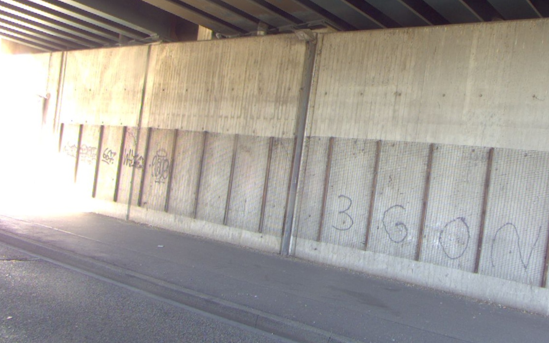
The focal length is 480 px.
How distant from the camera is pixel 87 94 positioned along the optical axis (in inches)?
604

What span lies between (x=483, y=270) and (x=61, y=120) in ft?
44.6

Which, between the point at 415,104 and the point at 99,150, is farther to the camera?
the point at 99,150

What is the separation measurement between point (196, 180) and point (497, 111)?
7155 millimetres

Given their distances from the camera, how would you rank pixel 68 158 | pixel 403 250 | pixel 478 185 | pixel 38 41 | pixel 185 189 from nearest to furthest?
pixel 478 185, pixel 403 250, pixel 185 189, pixel 68 158, pixel 38 41

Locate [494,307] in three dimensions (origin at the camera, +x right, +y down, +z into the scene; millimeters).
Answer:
(3398, 2023, 6891)

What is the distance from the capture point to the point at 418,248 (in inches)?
318

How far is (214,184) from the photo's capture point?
11484mm

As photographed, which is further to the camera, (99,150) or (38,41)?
(38,41)

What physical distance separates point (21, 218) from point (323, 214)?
716 cm

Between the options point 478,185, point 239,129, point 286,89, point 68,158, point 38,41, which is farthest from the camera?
point 38,41

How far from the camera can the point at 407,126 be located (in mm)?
8488

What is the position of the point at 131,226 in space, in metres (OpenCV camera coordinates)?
(-3.49, 1.35, 12.54)

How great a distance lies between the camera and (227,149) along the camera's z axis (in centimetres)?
1137

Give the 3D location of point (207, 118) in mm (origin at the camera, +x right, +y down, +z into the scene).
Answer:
(-1546, -1203, 11910)

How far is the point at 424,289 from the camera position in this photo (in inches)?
307

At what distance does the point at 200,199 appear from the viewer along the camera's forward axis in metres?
11.8

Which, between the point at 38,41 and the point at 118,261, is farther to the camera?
the point at 38,41

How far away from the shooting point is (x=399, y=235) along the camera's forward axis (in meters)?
8.35

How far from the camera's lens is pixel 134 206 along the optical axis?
1342cm

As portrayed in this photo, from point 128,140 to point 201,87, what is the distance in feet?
9.73

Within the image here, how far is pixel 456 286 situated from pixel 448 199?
4.72 ft

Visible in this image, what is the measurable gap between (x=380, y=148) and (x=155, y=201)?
6.51 meters
